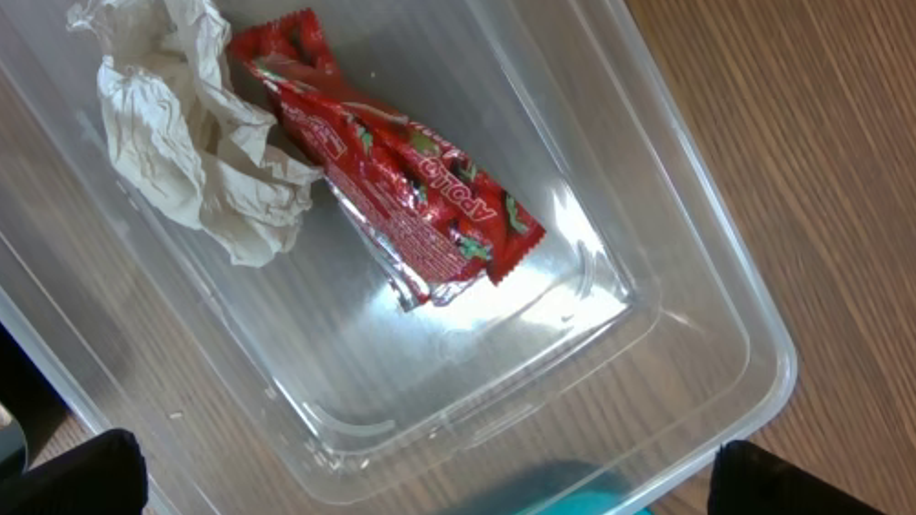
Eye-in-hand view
Question: fingertips to the red wrapper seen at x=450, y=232 under 30 centimetres? Write 1 for yes and 0 for no.
Answer: 1

